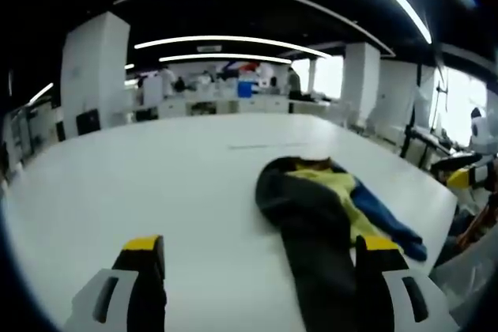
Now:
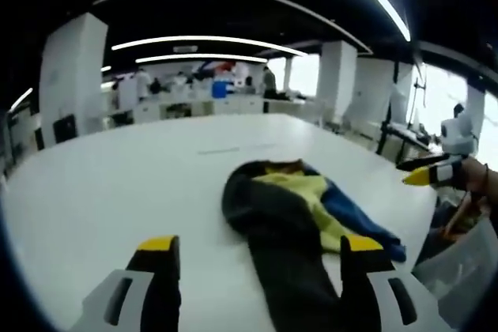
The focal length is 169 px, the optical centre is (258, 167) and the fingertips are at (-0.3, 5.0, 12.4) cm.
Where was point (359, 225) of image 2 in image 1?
[384, 222]
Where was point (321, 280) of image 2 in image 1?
[349, 272]
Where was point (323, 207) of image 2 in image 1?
[353, 202]
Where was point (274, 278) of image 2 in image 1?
[305, 268]
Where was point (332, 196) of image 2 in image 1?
[359, 193]
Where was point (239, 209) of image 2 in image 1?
[273, 200]
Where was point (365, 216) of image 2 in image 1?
[390, 215]
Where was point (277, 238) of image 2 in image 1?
[310, 229]
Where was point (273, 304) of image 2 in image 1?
[303, 294]
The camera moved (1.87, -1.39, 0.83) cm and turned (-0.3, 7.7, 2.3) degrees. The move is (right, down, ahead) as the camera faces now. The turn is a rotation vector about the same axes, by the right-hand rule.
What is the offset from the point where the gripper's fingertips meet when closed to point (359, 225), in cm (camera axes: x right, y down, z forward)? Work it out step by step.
Same point in image 1: (384, 222)
Lens distortion: too large to triangulate
Estimated depth ≈ 24.6 cm
Right of the camera ≈ 17.9 cm
Down from the camera ≈ 10.4 cm
Offset = (right, down, depth) - fingertips = (17.9, 10.4, 24.6) - (-0.3, 5.0, 12.4) = (18.2, 5.4, 12.2) cm
Between the fingers? no
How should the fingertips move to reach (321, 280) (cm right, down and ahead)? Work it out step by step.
Same point in image 1: (349, 272)
Lens distortion: significant, but it mostly cancels in the depth
With the camera's turn undone = (349, 272) rotated by (0.3, -7.7, -2.3) degrees = (325, 261)
Shift in y = 261 - 280 = -19 px
Pixels from centre = 261 - 167 = 94 px
Depth = (focal length * move down - pixels from centre * move ahead) / shift = (169 * (-1.39) - 94 * 0.83) / (-19) = (-234.91 - 78.02) / (-19) = -312.93 / (-19) = 16.5 cm
Right of the camera ≈ 7.9 cm
Down from the camera ≈ 14.2 cm
Offset = (right, down, depth) - fingertips = (7.9, 14.2, 16.5) - (-0.3, 5.0, 12.4) = (8.2, 9.2, 4.1) cm
Between the fingers? no
